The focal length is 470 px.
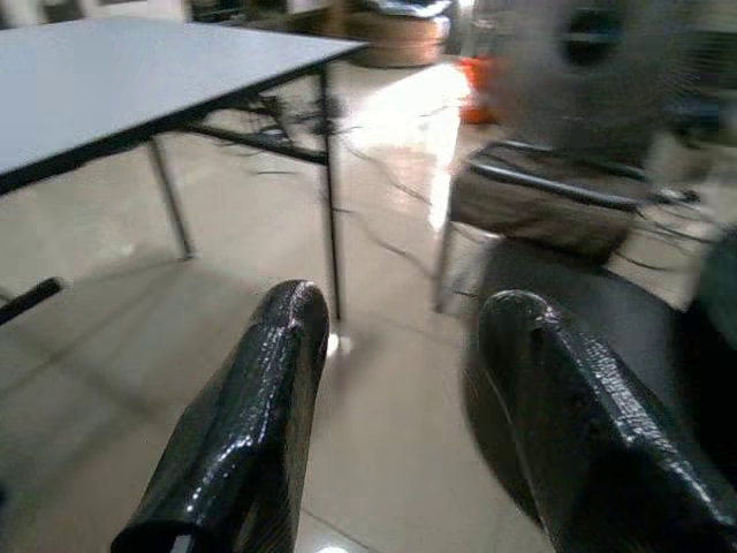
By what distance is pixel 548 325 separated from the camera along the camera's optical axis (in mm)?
80

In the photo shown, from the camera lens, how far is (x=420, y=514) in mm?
845

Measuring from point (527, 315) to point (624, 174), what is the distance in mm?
1088

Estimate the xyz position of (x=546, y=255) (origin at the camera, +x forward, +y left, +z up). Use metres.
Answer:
(0.927, -0.353, 0.032)

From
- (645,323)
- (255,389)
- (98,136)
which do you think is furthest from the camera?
(645,323)

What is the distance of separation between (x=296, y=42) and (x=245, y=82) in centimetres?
28.1

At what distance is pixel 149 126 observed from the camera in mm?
530

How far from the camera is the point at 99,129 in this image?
49.7 centimetres

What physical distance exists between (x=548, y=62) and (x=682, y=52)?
23.9 centimetres

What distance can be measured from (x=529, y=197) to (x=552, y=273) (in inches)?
6.48

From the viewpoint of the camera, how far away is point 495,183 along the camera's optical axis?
3.211ft

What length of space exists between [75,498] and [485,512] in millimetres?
750

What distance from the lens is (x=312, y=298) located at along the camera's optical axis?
0.306 ft

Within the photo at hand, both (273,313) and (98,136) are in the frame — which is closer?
(273,313)

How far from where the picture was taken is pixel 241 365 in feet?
0.22

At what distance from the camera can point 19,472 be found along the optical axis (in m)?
0.90

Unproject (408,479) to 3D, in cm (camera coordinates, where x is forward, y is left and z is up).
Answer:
(89.0, -7.6, -39.7)

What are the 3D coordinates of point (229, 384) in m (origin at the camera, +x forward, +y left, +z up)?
(0.064, 0.019, -0.015)

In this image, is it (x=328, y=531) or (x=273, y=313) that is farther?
(x=328, y=531)

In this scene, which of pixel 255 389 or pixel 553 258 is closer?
pixel 255 389

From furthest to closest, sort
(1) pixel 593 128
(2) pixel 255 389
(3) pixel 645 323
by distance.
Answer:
(1) pixel 593 128, (3) pixel 645 323, (2) pixel 255 389

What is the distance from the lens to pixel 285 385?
65 mm

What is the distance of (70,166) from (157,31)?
0.62 m
